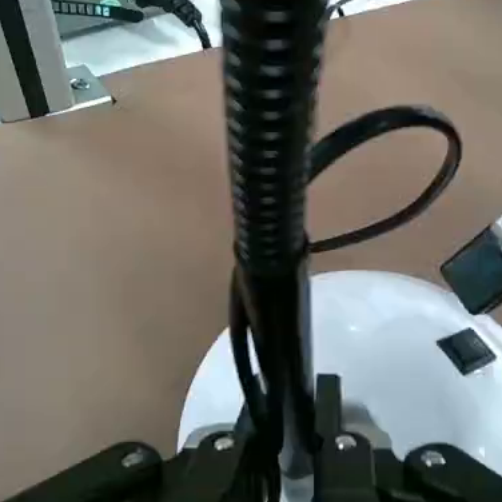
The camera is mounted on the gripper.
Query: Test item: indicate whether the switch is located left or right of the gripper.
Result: right
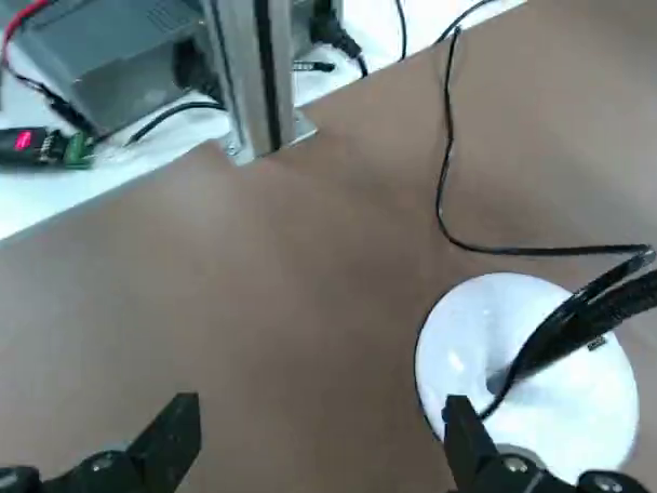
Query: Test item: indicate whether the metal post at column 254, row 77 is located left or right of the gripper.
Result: left
